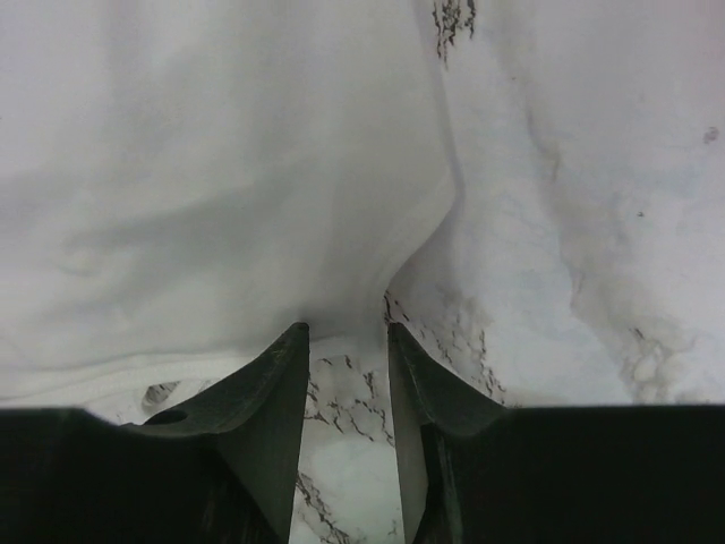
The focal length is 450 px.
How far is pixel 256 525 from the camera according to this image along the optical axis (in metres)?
0.07

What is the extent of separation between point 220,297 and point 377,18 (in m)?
0.10

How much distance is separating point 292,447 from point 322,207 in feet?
0.23

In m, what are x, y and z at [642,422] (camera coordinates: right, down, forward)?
(0.021, 0.011, 0.033)

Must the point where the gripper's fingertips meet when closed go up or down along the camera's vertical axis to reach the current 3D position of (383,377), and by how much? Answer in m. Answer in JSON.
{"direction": "down", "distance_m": 0.020}

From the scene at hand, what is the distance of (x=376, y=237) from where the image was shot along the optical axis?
0.468ft

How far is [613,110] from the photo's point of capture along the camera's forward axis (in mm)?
126

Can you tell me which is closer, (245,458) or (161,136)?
(245,458)

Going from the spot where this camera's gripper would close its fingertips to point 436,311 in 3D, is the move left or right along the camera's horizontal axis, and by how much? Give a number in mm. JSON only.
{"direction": "right", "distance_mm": 31}

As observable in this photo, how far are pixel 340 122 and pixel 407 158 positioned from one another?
0.02 metres

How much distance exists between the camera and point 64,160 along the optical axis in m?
0.12

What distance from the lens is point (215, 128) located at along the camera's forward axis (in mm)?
124

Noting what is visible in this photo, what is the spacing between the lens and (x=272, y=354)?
114 millimetres

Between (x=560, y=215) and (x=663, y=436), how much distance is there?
0.388 ft

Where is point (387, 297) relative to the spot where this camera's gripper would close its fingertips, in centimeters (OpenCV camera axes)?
(1.4, -1.2, 0.5)

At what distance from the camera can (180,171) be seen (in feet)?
0.42

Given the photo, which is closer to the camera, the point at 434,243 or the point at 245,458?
the point at 245,458

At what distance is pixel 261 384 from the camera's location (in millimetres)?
93

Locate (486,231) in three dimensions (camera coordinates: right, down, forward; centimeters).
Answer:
(3.9, -1.4, 14.3)

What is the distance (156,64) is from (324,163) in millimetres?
51

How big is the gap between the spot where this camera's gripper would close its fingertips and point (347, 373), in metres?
0.03

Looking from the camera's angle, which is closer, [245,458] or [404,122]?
[245,458]

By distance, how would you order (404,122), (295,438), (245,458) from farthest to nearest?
(404,122) > (295,438) > (245,458)

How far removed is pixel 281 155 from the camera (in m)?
0.13

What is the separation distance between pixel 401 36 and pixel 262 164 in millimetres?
52

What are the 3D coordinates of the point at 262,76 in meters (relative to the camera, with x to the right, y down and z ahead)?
(-0.028, -0.053, 0.119)

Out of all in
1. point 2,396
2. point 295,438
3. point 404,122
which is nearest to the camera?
point 295,438
